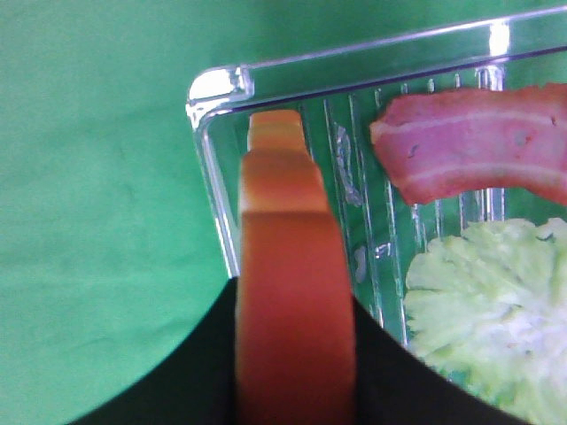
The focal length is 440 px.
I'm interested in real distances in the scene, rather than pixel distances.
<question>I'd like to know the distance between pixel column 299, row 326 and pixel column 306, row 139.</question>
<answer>about 12.9 centimetres</answer>
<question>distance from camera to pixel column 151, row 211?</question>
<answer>about 20.2 centimetres</answer>
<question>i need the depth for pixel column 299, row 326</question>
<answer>about 7.2 centimetres</answer>
